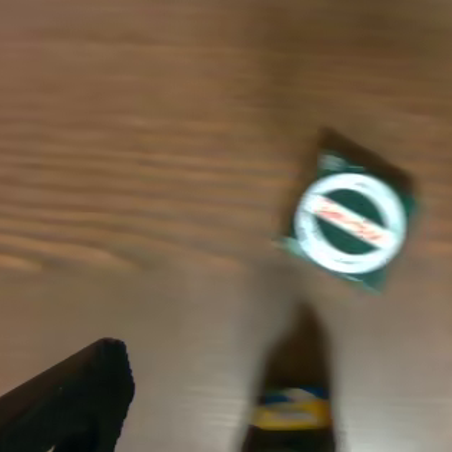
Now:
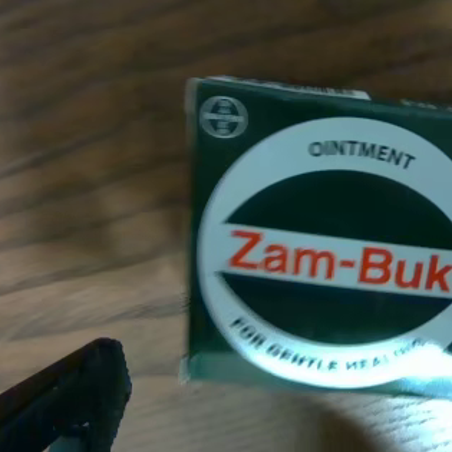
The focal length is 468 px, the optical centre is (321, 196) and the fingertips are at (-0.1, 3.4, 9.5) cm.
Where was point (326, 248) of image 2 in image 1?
[347, 215]
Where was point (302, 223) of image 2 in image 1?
[341, 203]
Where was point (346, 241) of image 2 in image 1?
[353, 214]
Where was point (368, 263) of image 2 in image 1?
[356, 223]
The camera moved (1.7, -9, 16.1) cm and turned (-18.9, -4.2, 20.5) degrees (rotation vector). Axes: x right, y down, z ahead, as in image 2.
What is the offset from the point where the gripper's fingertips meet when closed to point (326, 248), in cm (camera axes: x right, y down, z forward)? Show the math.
In image 1: (347, 215)
Lens distortion: small
With the camera's turn undone = (347, 215) rotated by (18.9, 4.2, -20.5) degrees = (360, 42)
Parallax in y = 42 - 248 = -206 px
Pixels from centre = 42 - 196 = -154 px
Depth = (focal length * move down - pixels from centre * move ahead) / parallax = (468 * (-9) - (-154) * 16.1) / (-206) = (-4212 - (-2479.4)) / (-206) = -1732.6 / (-206) = 8.4 cm
Right of the camera = (x - centre x) * depth / focal length = (326 - 321) * 8.4 / 468 = 0.1 cm
Down from the camera = (y - centre y) * depth / focal length = (248 - 196) * 8.4 / 468 = 0.9 cm
From the fingertips = (right, down, depth) - fingertips = (0.1, 0.9, 8.4) - (-0.1, 3.4, 9.5) = (0.2, -2.5, -1.1) cm
Between the fingers? no
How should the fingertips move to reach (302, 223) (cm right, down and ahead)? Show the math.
In image 1: (341, 203)
Lens distortion: small
With the camera's turn undone = (341, 203) rotated by (18.9, 4.2, -20.5) degrees = (350, 32)
Parallax in y = 32 - 223 = -191 px
Pixels from centre = 32 - 196 = -164 px
Depth = (focal length * move down - pixels from centre * move ahead) / parallax = (468 * (-9) - (-164) * 16.1) / (-191) = (-4212 - (-2640.4)) / (-191) = -1571.6 / (-191) = 8.2 cm
Right of the camera = (x - centre x) * depth / focal length = (302 - 321) * 8.2 / 468 = -0.3 cm
Down from the camera = (y - centre y) * depth / focal length = (223 - 196) * 8.2 / 468 = 0.5 cm
From the fingertips = (right, down, depth) - fingertips = (-0.3, 0.5, 8.2) - (-0.1, 3.4, 9.5) = (-0.2, -2.9, -1.3) cm
Between the fingers? no
